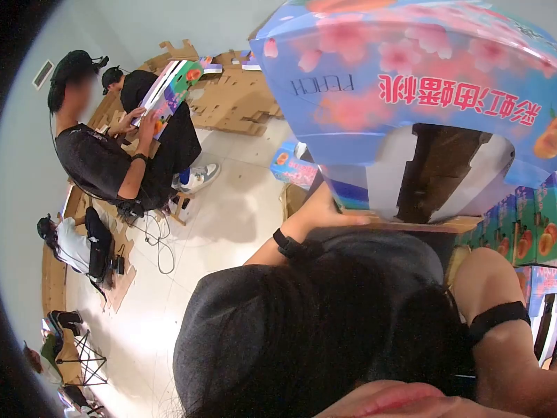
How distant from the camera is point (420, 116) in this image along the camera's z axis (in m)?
0.10

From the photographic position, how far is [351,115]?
12.2 centimetres

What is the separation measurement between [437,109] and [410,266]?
358 mm

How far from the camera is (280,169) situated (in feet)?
2.61

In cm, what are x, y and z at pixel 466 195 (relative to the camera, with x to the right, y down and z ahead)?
(21.9, -1.5, 17.9)

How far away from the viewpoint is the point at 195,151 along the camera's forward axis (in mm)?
1125

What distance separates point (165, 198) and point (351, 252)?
899mm

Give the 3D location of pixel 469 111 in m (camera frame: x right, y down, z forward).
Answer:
(0.110, -0.060, 0.078)

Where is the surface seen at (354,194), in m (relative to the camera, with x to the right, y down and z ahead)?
(0.098, -0.019, 0.265)

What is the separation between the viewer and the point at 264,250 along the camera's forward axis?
395 mm

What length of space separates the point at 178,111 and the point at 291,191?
75.6 cm

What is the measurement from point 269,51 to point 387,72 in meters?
0.06

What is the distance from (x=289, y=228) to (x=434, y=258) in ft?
1.04

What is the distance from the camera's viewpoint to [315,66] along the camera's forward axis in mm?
95

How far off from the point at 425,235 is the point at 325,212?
0.807ft

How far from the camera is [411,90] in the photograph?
8.8cm

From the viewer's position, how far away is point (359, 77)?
0.307 ft

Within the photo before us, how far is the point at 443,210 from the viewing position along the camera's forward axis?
0.24 metres
